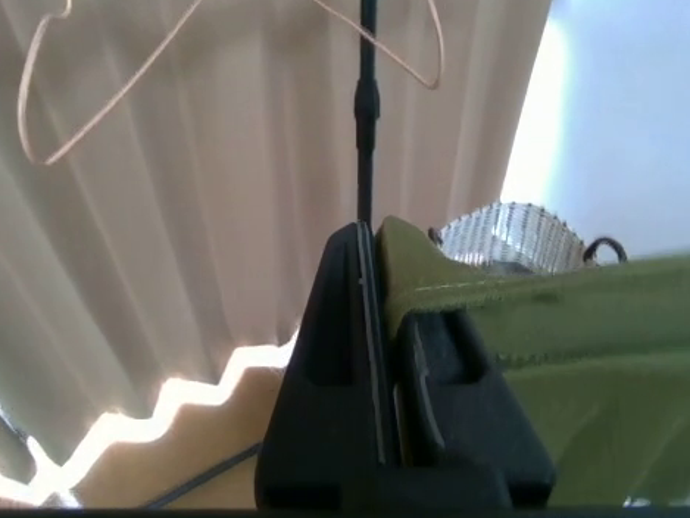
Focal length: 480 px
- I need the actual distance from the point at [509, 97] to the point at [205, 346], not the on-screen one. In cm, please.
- Somewhere around 100.3 cm.
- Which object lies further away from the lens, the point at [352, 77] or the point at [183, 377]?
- It would be the point at [183, 377].
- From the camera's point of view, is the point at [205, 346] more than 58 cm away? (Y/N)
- Y.
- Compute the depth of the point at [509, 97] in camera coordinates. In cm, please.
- Somewhere near 127.0 cm.
